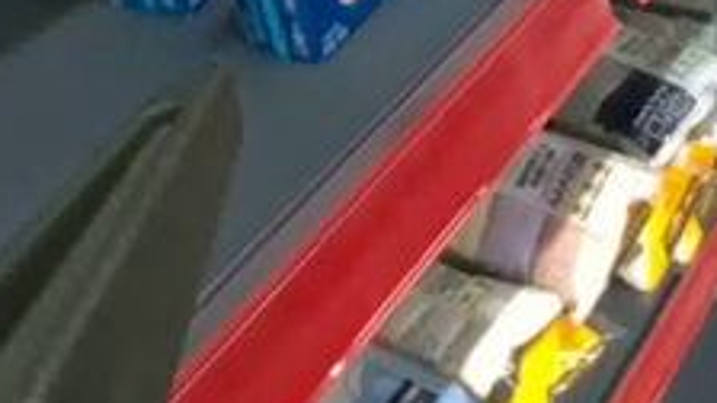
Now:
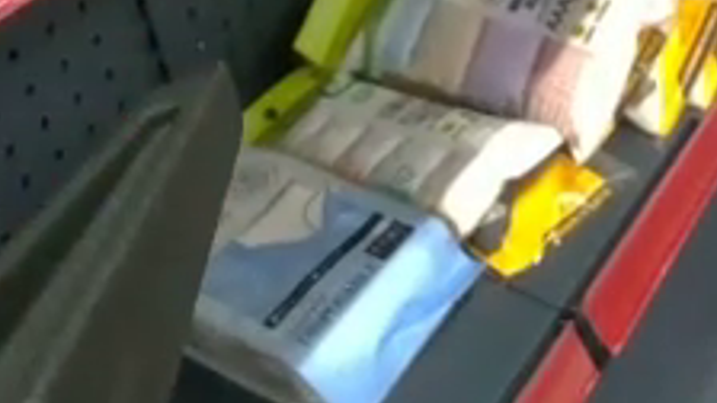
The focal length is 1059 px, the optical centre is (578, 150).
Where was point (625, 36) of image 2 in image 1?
[617, 211]
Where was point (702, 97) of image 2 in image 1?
[684, 254]
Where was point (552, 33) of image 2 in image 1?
[553, 210]
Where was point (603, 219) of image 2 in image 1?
[598, 374]
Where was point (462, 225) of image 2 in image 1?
[479, 389]
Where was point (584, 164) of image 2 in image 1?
[581, 323]
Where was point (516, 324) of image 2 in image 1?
out of view
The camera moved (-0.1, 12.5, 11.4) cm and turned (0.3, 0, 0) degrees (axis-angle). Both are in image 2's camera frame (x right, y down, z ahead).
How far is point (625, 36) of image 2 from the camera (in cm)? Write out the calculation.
In image 1: (617, 211)
Lens distortion: small
Corrected for the turn = (617, 211) rotated by (-0.3, 0, 0) degrees = (617, 217)
Shift in y = 217 − 36 = 181 px
Pixels from centre = 217 − 150 = 67 px
Depth = (focal length × move down − pixels from centre × move ahead) ÷ shift = (1059 × 12.5 − 67 × 11.4) ÷ 181 = (13237.5 − 763.8) ÷ 181 = 12473.7 ÷ 181 = 68.9 cm
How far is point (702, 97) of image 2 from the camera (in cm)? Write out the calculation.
In image 1: (684, 254)
Lens distortion: small
Corrected for the turn = (684, 254) rotated by (-0.3, 0, 0) degrees = (684, 260)
Shift in y = 260 − 97 = 163 px
Pixels from centre = 260 − 150 = 110 px
Depth = (focal length × move down − pixels from centre × move ahead) ÷ shift = (1059 × 12.5 − 110 × 11.4) ÷ 163 = (13237.5 − 1254) ÷ 163 = 11983.5 ÷ 163 = 73.5 cm
